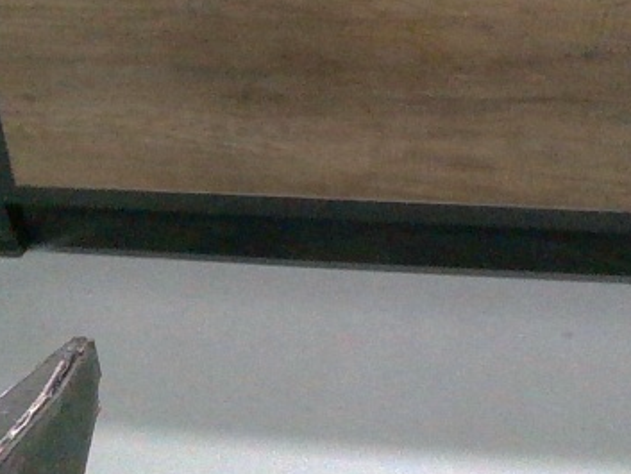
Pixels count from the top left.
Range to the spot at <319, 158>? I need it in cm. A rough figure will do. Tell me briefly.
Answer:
The depth of the spot at <319, 158> is 89 centimeters.
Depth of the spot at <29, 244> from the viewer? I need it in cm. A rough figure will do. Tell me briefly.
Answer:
From the lens, the spot at <29, 244> is about 107 centimeters away.
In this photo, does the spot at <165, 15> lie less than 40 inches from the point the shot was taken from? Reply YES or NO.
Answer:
YES
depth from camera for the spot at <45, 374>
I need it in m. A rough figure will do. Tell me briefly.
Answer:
The spot at <45, 374> is at a depth of 0.09 meters.
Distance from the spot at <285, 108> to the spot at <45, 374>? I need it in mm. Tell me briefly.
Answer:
The 3D distance between the spot at <45, 374> and the spot at <285, 108> comes to 787 millimeters.
